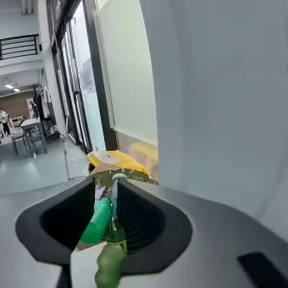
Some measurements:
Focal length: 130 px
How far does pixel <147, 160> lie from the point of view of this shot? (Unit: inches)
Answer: 48.5
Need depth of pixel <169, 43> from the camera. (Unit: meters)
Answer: 0.285
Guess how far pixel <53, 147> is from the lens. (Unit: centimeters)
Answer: 266.6
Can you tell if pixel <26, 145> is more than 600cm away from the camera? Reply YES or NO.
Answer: NO
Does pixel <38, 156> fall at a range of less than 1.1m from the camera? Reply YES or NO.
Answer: NO
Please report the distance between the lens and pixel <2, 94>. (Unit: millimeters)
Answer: 2489
